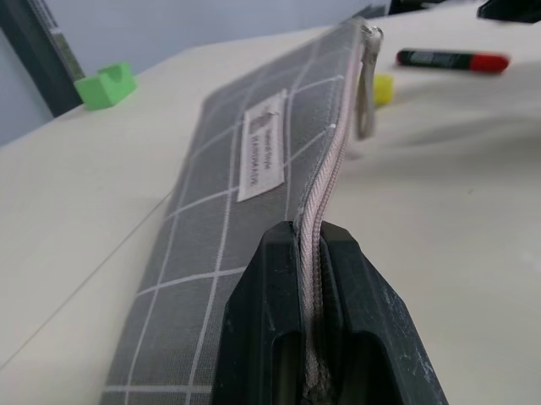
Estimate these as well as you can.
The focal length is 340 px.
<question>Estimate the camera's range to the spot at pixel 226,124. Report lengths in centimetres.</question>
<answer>About 18.9 centimetres</answer>
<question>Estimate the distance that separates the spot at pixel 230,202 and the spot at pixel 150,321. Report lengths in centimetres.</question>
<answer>About 6.1 centimetres</answer>
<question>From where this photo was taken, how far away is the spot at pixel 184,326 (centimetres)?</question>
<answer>About 12.1 centimetres</answer>
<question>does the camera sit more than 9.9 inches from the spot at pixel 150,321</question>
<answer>No</answer>
